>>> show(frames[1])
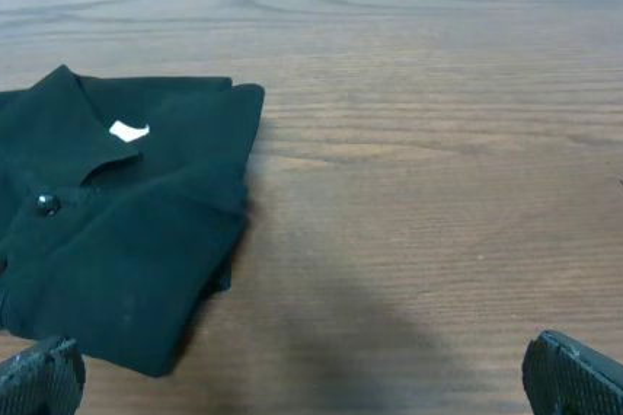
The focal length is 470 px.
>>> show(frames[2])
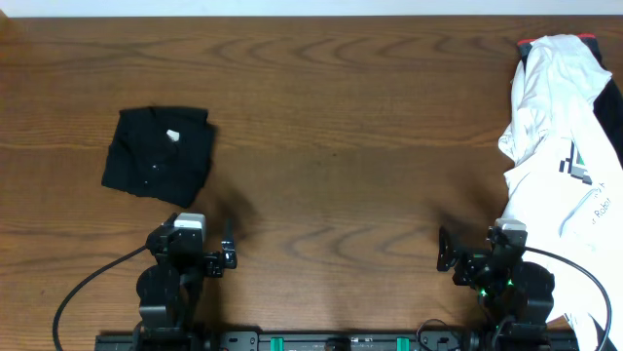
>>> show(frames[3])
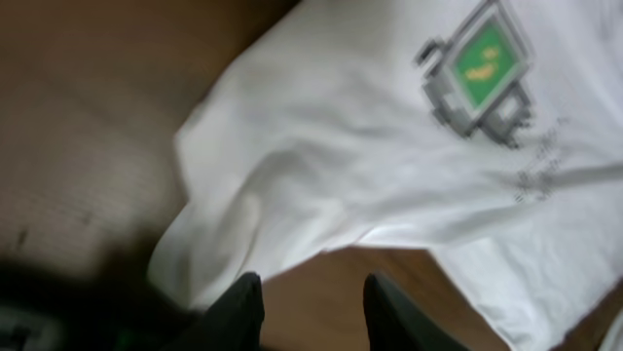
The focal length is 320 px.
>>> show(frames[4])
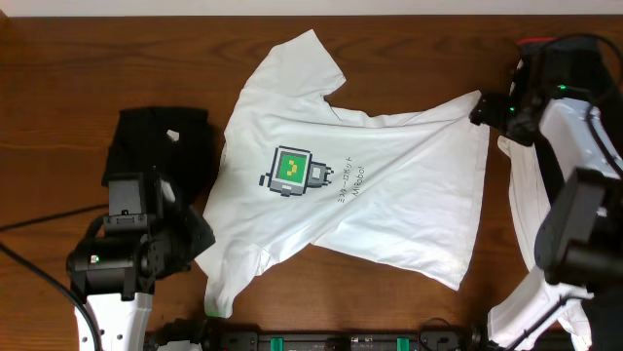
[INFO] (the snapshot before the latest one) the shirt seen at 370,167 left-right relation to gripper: Right
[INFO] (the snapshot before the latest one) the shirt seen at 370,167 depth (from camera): 28.3 cm
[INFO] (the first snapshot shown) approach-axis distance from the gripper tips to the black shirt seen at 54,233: 12.1 cm
